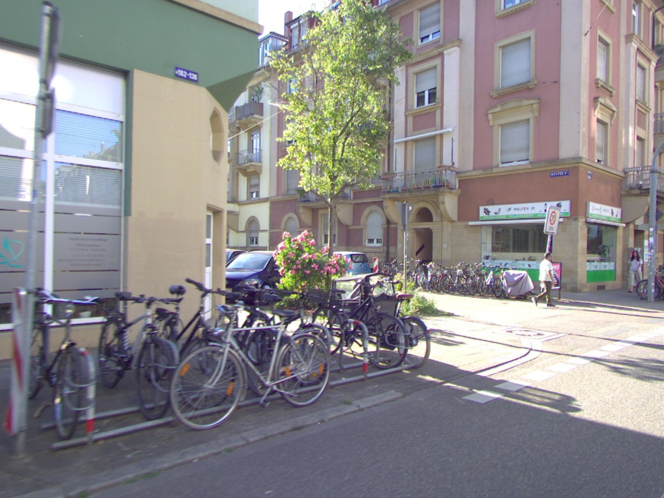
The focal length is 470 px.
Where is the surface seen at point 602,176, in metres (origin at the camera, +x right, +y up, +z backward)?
(11.05, 2.86, -20.04)

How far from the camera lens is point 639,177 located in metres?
22.5

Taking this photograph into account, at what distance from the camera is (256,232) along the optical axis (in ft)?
115

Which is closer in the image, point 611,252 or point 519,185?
point 519,185

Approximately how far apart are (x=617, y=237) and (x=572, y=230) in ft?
14.7

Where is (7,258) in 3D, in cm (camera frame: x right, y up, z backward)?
(-424, -11, -598)

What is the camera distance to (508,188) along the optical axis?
21.6 metres

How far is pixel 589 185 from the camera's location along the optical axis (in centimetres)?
1908

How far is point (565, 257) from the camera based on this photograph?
19.1 meters

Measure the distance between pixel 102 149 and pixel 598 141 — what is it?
63.8ft

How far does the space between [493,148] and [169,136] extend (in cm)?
1725

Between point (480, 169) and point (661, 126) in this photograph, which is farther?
point (661, 126)

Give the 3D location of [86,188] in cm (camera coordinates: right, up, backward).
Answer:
(-355, 83, -664)

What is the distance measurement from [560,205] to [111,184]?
15.1 m

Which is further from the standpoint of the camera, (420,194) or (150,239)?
(420,194)

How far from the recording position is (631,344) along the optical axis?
8112mm

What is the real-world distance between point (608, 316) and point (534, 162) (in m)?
9.56

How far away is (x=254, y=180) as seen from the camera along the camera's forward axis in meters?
35.3

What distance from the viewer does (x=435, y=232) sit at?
23125mm

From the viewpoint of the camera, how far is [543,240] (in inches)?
1063

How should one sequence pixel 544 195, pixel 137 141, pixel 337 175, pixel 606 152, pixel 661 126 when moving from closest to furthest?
pixel 137 141
pixel 337 175
pixel 544 195
pixel 606 152
pixel 661 126

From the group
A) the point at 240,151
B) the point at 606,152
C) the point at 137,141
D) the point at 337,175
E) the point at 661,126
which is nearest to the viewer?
the point at 137,141

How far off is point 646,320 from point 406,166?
49.1 ft
